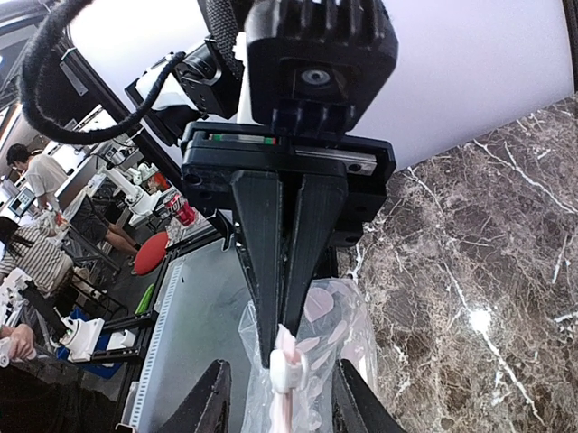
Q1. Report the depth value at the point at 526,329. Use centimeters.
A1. 28.7 centimeters from the camera.

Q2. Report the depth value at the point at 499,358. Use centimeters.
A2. 28.7 centimeters from the camera.

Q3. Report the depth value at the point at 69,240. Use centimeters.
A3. 255.6 centimeters from the camera.

